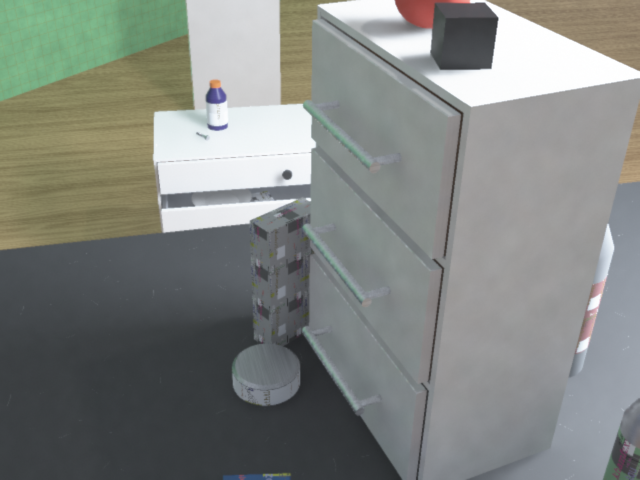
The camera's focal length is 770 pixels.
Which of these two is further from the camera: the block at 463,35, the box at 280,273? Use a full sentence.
Ranking the block at 463,35 and the box at 280,273 by depth, the farther comes out as the box.
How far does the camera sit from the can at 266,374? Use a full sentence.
From the viewpoint of this photo, the can at 266,374 is 94.5 cm away.
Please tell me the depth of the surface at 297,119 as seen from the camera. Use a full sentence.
From the lens, the surface at 297,119 is about 217.6 cm away.
